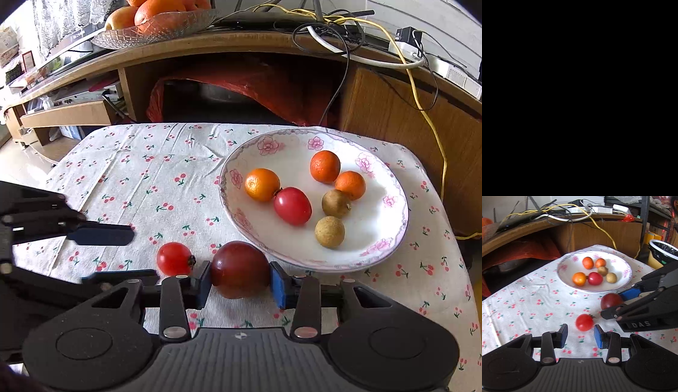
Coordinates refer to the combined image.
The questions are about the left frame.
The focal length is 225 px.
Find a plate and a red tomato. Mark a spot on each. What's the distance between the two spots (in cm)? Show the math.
Plate: pixel (391, 241), depth ~ 14.7 cm
Red tomato: pixel (292, 206), depth ~ 17.9 cm
Offset across the image ~ 8.1 cm
Depth offset = 17.9 - 14.7 = 3.2 cm
Straight-line distance = sqrt(offset across the image**2 + depth offset**2) = sqrt(8.1**2 + 3.2**2) = 8.7 cm
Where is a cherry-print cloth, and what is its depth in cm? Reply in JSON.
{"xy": [135, 168], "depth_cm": 25.6}
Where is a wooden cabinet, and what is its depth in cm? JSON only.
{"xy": [391, 105], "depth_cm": 23.8}
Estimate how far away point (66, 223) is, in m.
0.115
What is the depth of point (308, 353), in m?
0.047
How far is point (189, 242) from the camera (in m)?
0.192
